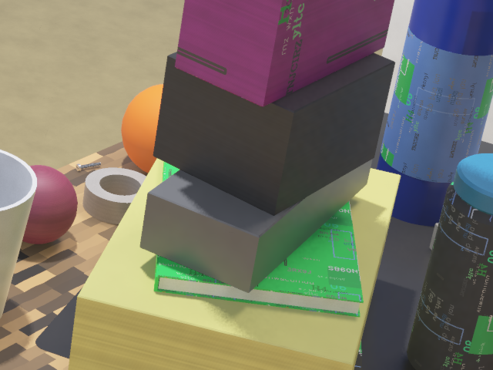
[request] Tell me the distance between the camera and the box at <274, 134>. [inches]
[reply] 35.8 inches
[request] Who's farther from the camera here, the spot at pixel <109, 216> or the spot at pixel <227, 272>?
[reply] the spot at pixel <109, 216>
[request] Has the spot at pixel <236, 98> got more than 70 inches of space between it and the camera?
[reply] no
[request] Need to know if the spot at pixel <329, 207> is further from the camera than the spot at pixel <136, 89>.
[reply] no
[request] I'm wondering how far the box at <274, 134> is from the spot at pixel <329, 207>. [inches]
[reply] 4.6 inches
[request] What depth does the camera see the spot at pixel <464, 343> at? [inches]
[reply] 40.2 inches
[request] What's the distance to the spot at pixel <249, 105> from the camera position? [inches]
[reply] 36.0 inches
